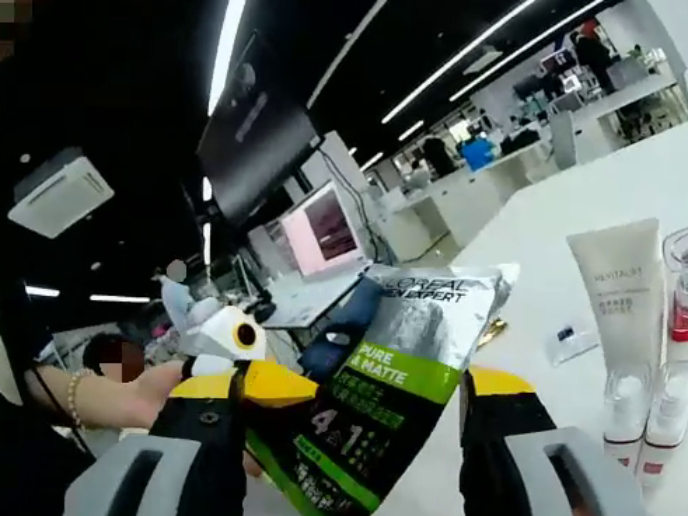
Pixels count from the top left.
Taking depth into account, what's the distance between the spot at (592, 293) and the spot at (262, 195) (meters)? My estimate is 0.803 meters.
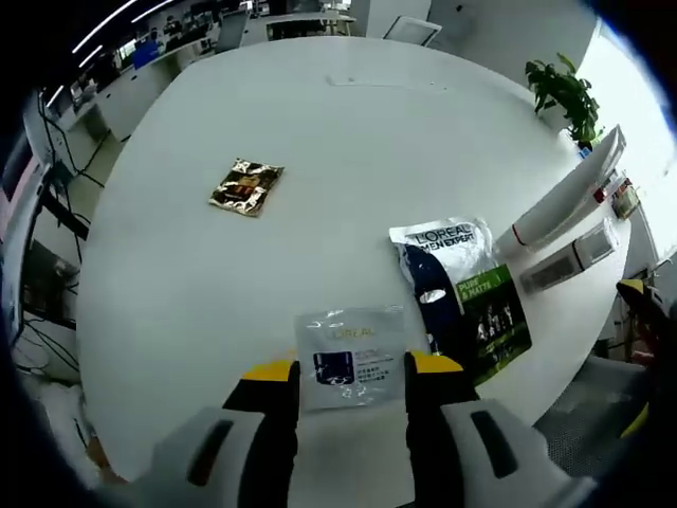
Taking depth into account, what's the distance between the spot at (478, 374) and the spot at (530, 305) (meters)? My estimate is 0.105 meters.
